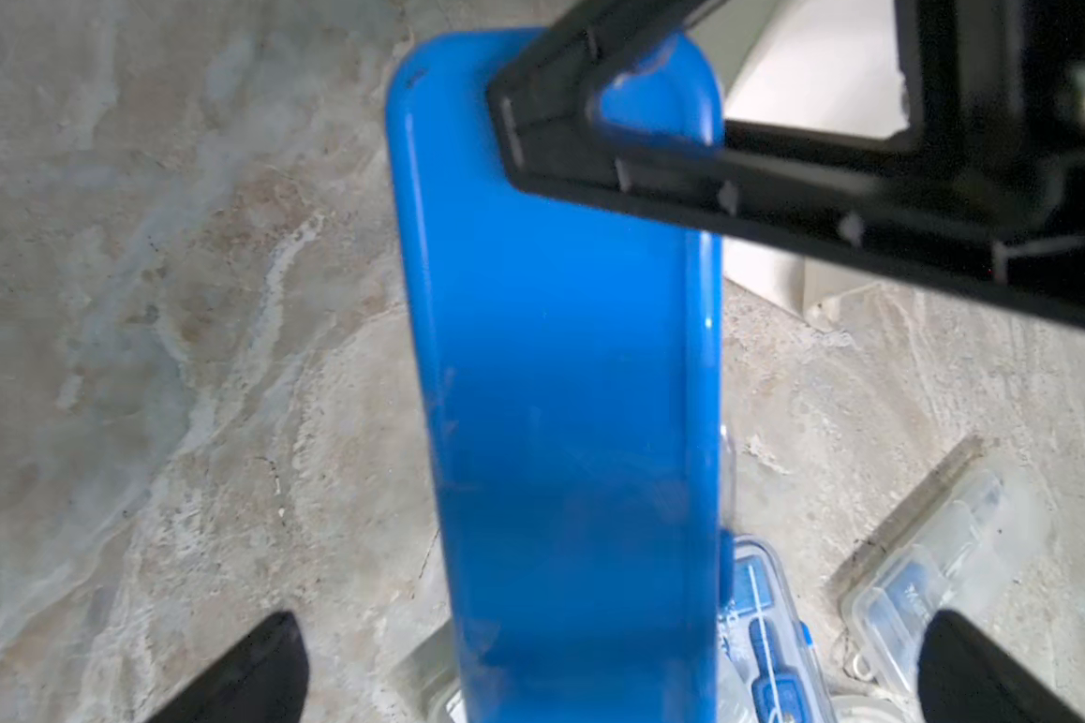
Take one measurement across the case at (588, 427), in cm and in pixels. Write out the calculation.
True span ≈ 5.0 cm
Endpoints: (430, 448), (721, 411)
Span in pixels = √((721 − 430)² + (448 − 411)²) = 293 px
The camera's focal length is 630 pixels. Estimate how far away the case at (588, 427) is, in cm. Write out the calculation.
Depth = focal length × true span ÷ span in pixels = 630 × 5.0 ÷ 293 = 10.8 cm
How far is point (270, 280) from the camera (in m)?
0.240
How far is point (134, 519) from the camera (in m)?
0.203
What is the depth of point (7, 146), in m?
0.224
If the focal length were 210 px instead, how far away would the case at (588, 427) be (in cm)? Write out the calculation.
Depth = focal length × true span ÷ span in pixels = 210 × 5.0 ÷ 293 = 3.6 cm
